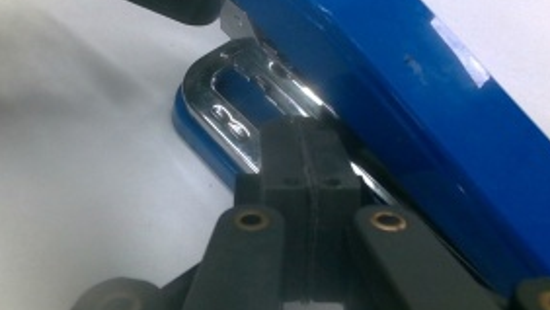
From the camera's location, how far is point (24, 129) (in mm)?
132

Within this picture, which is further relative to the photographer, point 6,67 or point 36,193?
point 6,67

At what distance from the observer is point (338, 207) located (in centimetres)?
6.9

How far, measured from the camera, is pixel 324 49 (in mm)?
87

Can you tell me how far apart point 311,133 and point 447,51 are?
0.032 m

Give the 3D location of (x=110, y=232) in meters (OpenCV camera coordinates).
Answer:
(-0.045, 0.021, 0.115)

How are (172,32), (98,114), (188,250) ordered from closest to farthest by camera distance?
(188,250), (98,114), (172,32)

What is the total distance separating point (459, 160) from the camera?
0.261ft

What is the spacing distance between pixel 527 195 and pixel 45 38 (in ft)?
0.530

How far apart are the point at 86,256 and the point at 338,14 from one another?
87mm

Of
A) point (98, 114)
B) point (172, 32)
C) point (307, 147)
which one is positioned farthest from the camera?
point (172, 32)

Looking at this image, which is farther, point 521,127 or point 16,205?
point 16,205

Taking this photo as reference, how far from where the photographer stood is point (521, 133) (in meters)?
0.084

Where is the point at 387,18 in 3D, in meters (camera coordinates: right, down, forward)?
(0.023, -0.028, 0.086)

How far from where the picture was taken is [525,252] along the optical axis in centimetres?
7.6

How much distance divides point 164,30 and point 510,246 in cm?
13.3

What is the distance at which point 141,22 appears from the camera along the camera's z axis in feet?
0.528

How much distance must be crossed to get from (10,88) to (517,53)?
0.604 feet

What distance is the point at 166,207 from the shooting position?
0.392 ft

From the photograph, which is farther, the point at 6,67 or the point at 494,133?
the point at 6,67

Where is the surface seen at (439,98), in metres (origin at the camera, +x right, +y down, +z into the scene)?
(0.032, -0.011, 0.083)

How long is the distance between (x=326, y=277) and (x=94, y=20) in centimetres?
14.0

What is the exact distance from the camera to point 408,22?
87 millimetres
